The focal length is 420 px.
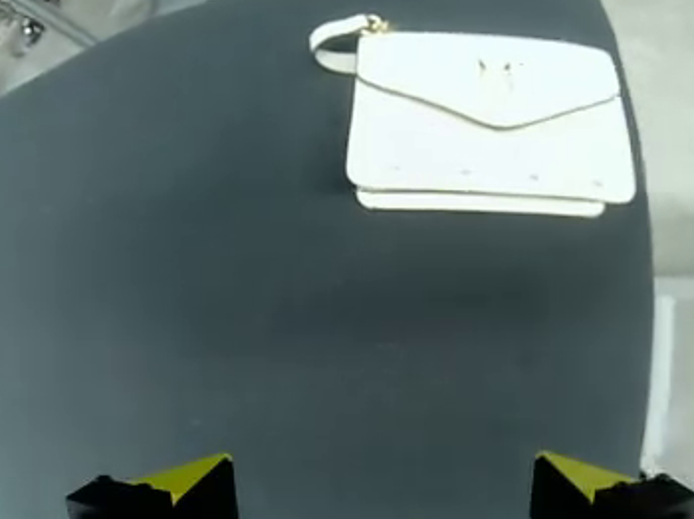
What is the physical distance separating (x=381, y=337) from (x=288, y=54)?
10.41 inches

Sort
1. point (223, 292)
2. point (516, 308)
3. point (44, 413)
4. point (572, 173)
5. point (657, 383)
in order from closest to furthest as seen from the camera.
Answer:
point (572, 173) → point (516, 308) → point (223, 292) → point (44, 413) → point (657, 383)

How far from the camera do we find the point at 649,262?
11.18 inches

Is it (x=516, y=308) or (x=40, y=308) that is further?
(x=40, y=308)

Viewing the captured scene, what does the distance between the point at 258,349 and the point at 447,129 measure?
225 mm

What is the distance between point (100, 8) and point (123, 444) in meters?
1.804

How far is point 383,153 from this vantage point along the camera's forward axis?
0.263m

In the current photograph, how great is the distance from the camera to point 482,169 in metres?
0.255

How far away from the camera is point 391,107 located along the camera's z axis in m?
0.268

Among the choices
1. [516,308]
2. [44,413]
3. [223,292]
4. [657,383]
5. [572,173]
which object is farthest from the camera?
[657,383]

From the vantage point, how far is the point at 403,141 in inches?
10.36

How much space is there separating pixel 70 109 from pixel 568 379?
0.589 meters

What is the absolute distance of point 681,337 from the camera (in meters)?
0.913

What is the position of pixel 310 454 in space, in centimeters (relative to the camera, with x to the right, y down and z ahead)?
(-3.3, 16.3, 32.6)

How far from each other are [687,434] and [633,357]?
108.1 centimetres

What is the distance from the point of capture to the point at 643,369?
27.9 centimetres

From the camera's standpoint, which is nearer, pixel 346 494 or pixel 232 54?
pixel 346 494

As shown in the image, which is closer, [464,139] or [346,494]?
[464,139]

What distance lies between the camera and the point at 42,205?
400 millimetres

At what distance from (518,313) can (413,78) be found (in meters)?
0.191

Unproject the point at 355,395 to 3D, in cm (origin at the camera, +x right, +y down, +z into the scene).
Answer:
(0.6, 10.8, 32.2)

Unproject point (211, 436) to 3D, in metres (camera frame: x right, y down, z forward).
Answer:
(-0.127, 0.157, 0.344)

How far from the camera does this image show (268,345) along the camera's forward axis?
33.8 centimetres
